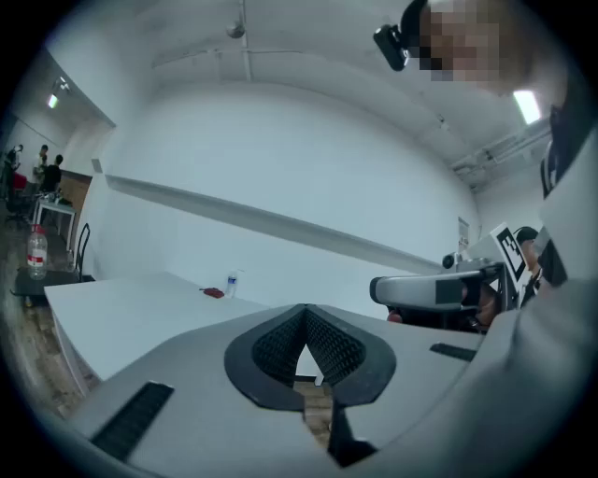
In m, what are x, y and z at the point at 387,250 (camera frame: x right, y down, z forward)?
(0.722, 0.106, 1.052)

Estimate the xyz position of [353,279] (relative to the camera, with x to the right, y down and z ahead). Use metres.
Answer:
(0.415, 0.322, 1.021)

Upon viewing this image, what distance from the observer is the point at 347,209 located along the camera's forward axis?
944 mm

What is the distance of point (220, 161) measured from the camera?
0.888 m

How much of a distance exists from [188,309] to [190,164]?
3.382 ft

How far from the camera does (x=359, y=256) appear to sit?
1029 mm

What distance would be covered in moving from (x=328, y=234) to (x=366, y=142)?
31.75 inches

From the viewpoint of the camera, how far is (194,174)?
0.870 meters

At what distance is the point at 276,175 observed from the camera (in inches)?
35.81

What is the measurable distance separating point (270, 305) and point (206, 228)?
2.441ft

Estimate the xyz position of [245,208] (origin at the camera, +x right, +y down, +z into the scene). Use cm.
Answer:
(-37.4, -20.2, 92.8)

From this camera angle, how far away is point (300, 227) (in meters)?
1.000

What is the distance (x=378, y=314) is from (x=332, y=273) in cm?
59.5

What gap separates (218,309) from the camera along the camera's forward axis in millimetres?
729

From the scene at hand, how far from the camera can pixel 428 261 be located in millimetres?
1068

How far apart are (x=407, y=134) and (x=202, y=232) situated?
1.963 m

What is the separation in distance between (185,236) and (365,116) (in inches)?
70.02

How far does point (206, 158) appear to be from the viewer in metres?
0.881
